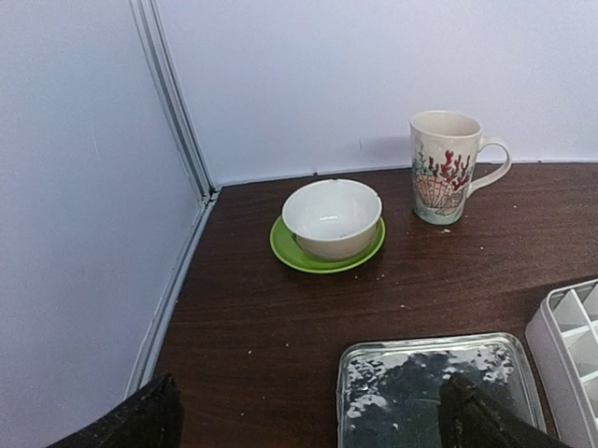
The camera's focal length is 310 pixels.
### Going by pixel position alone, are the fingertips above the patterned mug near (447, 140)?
No.

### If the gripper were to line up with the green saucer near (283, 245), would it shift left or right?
Left.

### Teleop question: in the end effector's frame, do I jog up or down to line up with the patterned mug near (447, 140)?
Up.

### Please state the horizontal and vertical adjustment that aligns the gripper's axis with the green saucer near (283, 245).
3 cm to the left / 9 cm down.

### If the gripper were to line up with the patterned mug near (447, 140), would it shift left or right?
Right.

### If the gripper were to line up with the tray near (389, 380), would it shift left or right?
Right.

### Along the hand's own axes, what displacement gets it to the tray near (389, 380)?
7 cm to the right / 15 cm down / 12 cm forward.

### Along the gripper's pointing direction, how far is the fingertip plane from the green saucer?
30 cm.

